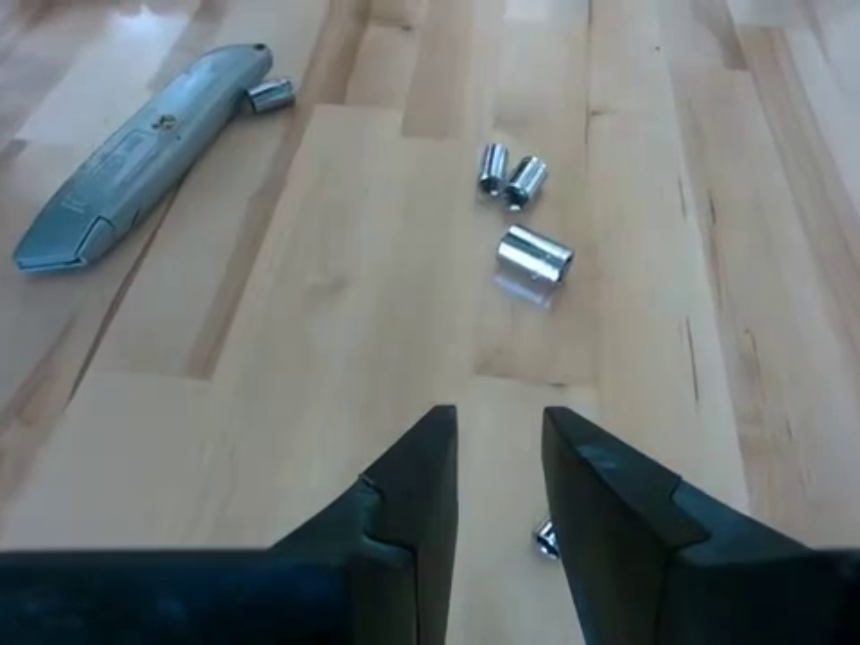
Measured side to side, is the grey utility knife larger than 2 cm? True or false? true
